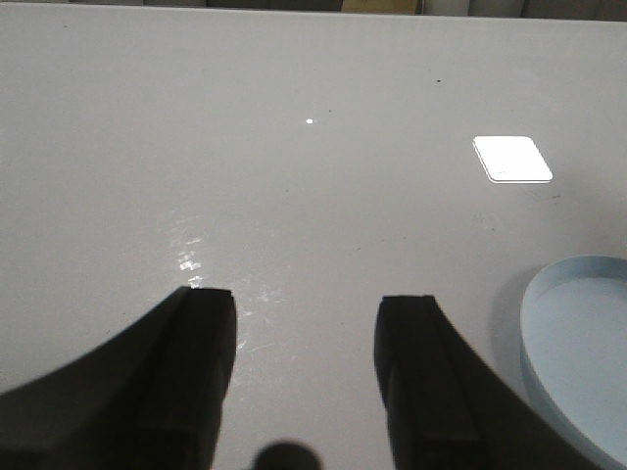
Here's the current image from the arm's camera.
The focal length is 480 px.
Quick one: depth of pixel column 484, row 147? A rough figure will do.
0.55 meters

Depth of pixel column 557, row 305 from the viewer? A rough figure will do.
0.40 meters

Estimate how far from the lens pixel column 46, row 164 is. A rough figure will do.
0.47 meters

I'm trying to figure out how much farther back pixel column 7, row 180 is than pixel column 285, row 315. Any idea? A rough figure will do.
0.08 meters

